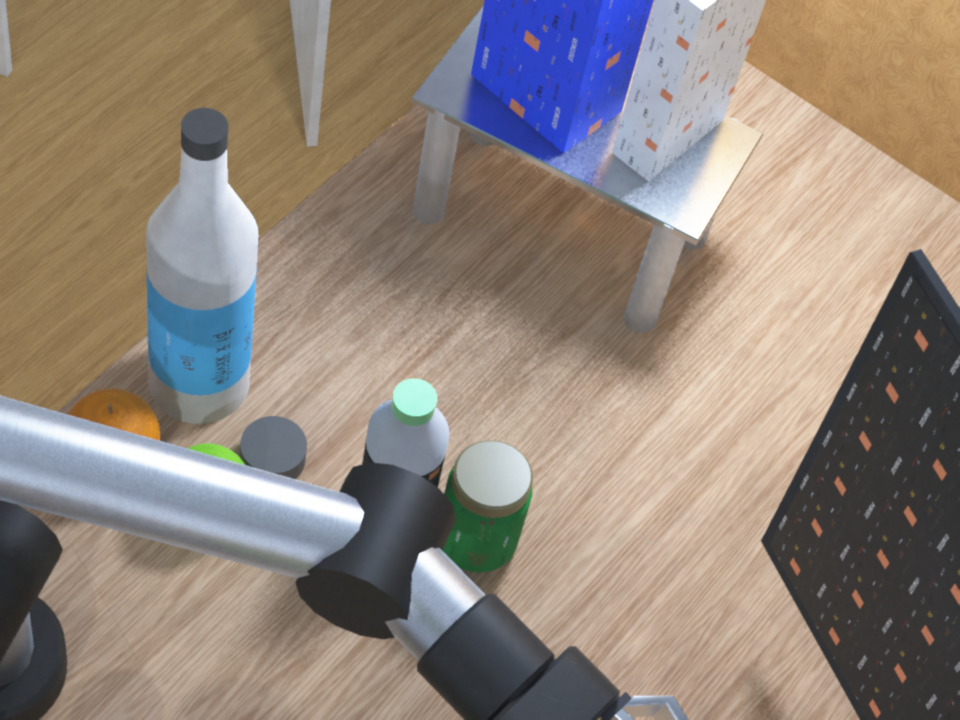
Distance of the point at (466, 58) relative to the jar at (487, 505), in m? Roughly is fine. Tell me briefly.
It's about 0.4 m.
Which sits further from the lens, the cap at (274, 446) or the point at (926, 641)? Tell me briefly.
The more distant is the cap at (274, 446).
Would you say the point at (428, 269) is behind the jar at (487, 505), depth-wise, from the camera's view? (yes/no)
yes
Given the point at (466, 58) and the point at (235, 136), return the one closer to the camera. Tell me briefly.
It's the point at (466, 58).
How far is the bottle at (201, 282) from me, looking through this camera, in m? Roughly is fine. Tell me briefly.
The depth is 1.3 m.
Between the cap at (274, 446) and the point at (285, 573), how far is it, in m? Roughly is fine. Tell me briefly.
Straight line: 0.2 m.
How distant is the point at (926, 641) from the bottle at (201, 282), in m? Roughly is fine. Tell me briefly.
Close to 0.5 m.
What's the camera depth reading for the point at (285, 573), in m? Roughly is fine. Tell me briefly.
Somewhere near 1.3 m.
